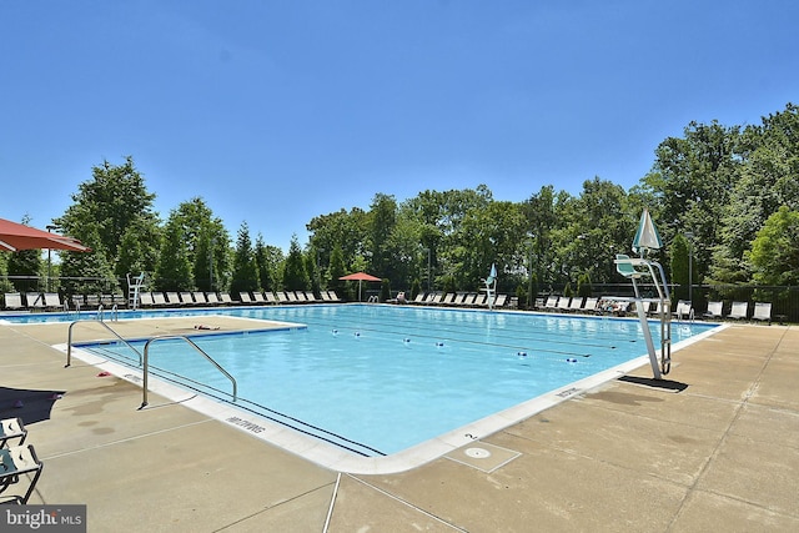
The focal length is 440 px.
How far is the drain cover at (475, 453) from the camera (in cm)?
333.8
